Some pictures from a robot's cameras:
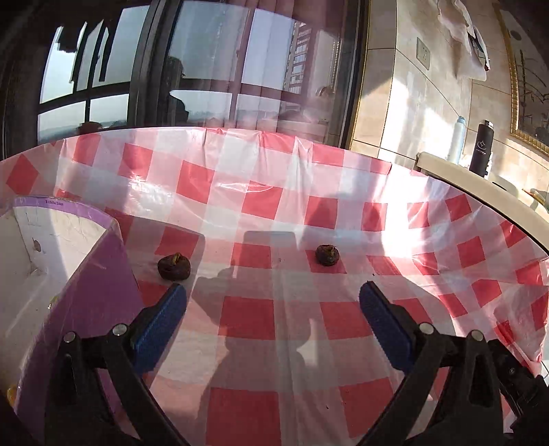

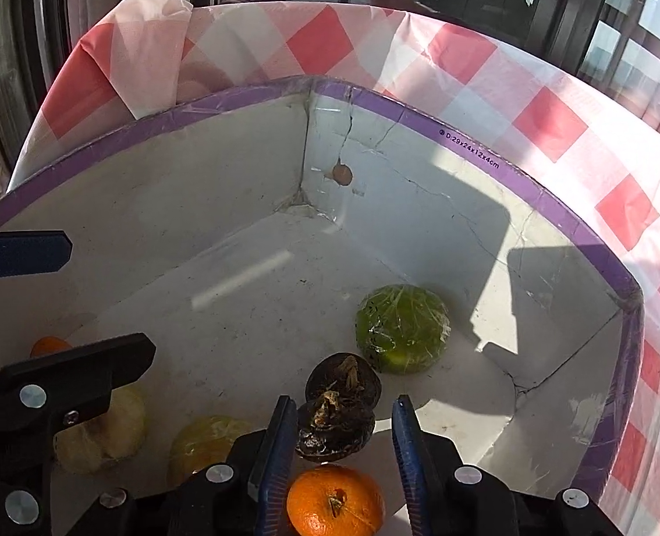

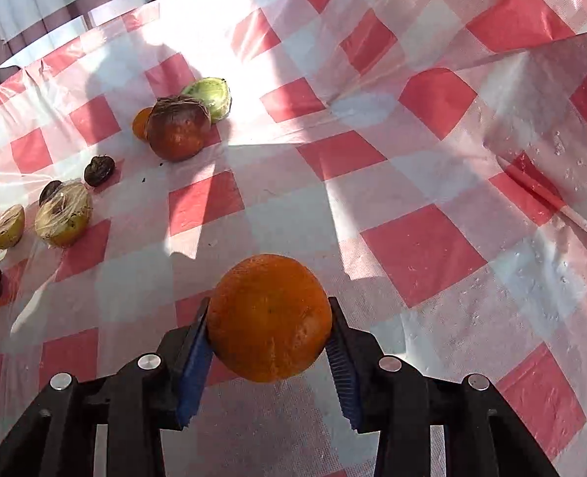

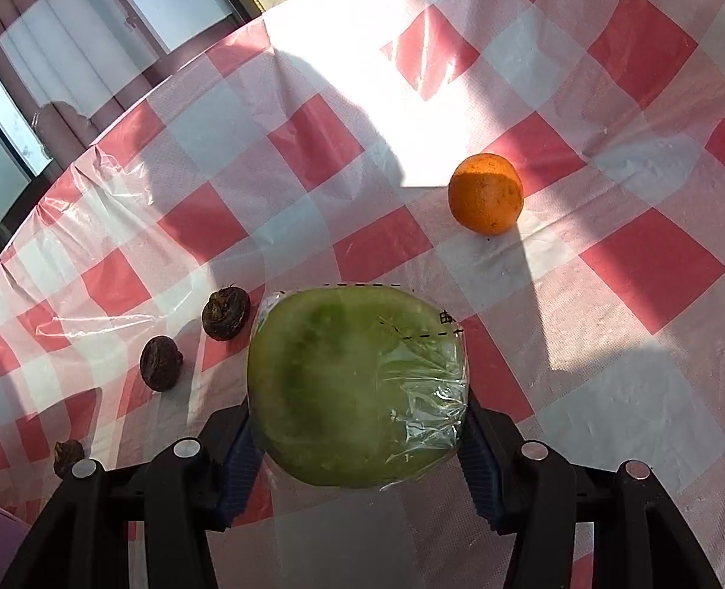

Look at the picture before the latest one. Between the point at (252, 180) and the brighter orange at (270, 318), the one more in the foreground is the brighter orange at (270, 318).
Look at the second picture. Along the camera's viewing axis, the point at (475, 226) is 8.0 inches out.
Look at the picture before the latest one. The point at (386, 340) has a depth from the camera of 5.2 inches.
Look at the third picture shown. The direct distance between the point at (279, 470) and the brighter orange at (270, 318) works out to 2.9 inches.
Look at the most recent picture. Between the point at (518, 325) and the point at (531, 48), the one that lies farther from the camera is the point at (531, 48).
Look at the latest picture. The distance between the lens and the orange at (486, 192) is 6.5 inches.
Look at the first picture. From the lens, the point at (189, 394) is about 4.8 inches away.
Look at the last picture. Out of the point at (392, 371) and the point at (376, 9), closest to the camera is the point at (392, 371).
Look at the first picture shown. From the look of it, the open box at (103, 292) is 3.7 inches from the camera.
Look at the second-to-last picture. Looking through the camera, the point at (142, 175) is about 10.6 inches away.
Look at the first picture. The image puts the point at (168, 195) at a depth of 12.0 inches.
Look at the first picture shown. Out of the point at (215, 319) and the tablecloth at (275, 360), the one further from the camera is the point at (215, 319).
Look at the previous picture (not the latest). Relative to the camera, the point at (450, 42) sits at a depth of 6.5 inches.
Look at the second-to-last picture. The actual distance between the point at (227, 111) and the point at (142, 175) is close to 4.6 inches.
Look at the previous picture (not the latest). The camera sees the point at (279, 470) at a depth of 3.9 inches.
